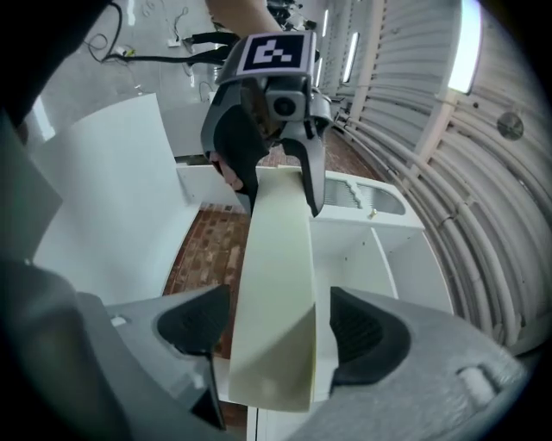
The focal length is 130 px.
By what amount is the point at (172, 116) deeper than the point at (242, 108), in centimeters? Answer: 68.3 cm
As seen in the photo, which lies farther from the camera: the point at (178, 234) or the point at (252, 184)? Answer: The point at (178, 234)
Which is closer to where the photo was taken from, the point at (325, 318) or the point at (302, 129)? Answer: The point at (302, 129)
